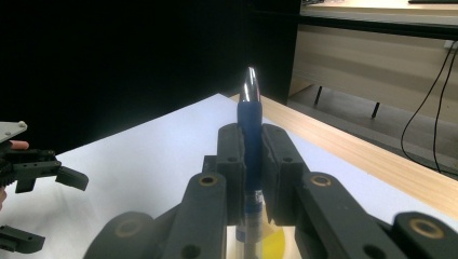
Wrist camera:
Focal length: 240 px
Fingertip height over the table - 8 in
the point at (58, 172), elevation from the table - 3 in
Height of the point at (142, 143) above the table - 0 in
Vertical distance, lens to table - 11 in
